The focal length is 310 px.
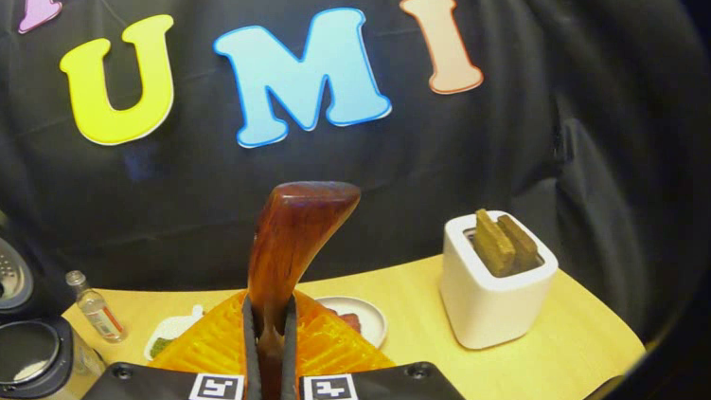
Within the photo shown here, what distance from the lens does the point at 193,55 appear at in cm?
52.9

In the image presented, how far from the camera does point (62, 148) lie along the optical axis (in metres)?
0.479

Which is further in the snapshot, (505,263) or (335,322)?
(505,263)

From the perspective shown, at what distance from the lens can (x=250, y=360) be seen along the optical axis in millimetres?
84

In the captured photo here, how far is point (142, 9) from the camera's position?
44.5cm

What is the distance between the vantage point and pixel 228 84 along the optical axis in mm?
569

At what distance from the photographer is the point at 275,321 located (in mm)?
119

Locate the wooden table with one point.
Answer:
(543, 374)

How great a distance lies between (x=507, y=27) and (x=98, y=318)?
125.1 centimetres

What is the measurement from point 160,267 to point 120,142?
38.1cm

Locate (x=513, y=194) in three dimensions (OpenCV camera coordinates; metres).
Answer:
(0.470, 0.000, 0.805)

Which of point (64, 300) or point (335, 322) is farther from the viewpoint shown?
point (64, 300)

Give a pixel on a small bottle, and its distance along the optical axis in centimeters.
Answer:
(98,308), 38.3 centimeters

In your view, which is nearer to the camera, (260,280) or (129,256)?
(260,280)

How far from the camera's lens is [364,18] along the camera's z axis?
590 millimetres

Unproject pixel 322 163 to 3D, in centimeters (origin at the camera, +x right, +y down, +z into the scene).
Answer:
(-7.3, -9.1, 66.5)

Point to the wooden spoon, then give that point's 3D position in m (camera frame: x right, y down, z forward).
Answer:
(288, 242), at (-0.022, 0.016, 0.100)

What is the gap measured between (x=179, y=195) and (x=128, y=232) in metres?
0.197

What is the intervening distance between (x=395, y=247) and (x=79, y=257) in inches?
34.83

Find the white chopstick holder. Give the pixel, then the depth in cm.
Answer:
(496,284), 33.8 cm

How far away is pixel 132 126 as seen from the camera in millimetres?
530
